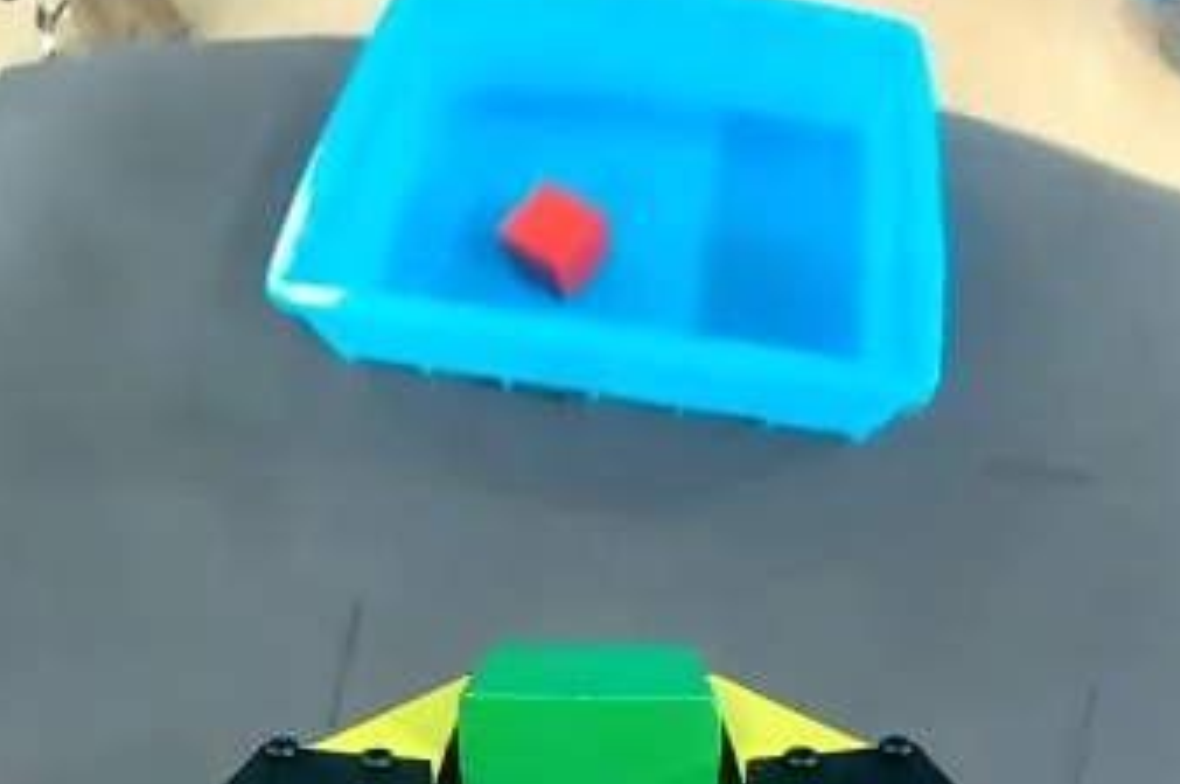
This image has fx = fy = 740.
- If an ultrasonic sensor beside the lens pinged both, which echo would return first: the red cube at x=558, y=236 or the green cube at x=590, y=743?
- the green cube
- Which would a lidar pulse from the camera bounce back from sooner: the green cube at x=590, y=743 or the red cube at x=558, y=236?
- the green cube
